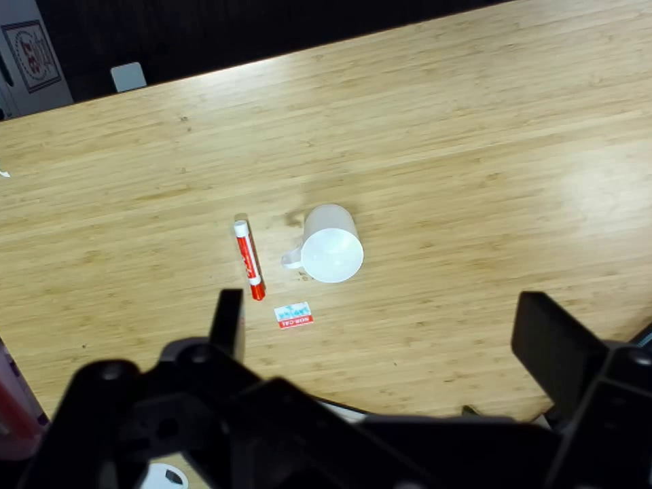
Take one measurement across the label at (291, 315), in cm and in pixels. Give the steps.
True span ≈ 5.0 cm
Edge pixels: (277, 319), (310, 311)
Apparent span = √((310 - 277)² + (319 - 311)²) = 34 px
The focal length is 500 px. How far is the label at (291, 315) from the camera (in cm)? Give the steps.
Depth = focal length · true span / apparent span = 500 · 5.0 / 34 = 73.5 cm
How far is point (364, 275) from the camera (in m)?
0.692
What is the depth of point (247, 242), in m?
0.656
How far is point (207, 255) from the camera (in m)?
0.684
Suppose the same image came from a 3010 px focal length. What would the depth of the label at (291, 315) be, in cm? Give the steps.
Depth = focal length · true span / apparent span = 3010 · 5.0 / 34 = 442.6 cm
